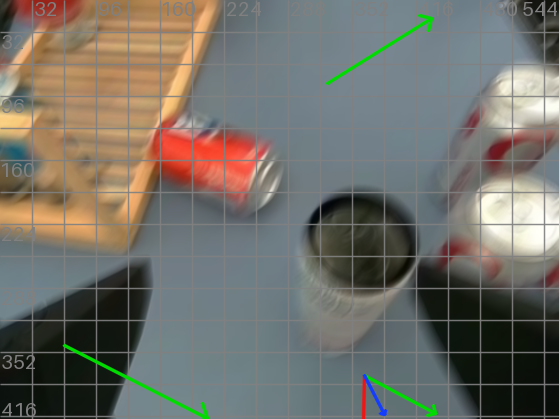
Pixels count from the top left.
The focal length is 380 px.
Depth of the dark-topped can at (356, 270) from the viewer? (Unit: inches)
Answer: about 7.5 in
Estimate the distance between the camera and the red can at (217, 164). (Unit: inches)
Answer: about 13.4 in
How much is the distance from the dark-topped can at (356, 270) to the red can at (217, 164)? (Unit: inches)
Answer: about 7.5 in
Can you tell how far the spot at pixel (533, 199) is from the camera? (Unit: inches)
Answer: about 9.7 in
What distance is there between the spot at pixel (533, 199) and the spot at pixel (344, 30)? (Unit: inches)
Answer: about 15.1 in
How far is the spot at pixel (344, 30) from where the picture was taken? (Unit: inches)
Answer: about 21.0 in
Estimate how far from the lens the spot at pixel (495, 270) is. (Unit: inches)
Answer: about 9.5 in
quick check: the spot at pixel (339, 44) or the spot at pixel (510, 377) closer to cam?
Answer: the spot at pixel (510, 377)
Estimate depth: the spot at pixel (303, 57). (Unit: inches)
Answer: about 20.0 in
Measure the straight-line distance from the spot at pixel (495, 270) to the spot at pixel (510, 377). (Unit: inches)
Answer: about 7.3 in
